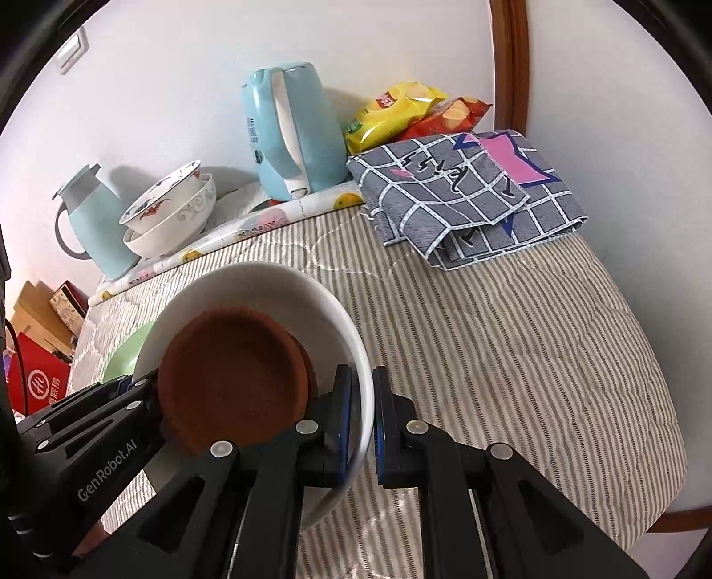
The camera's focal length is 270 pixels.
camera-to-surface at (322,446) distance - 73 mm
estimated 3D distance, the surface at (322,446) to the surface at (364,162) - 307 mm
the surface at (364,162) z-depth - 297 mm
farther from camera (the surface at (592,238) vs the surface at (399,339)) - The surface at (592,238)
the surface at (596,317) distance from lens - 211 mm
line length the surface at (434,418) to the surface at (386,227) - 204 mm
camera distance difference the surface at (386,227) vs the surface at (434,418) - 101 mm
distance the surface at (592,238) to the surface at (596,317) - 255 mm
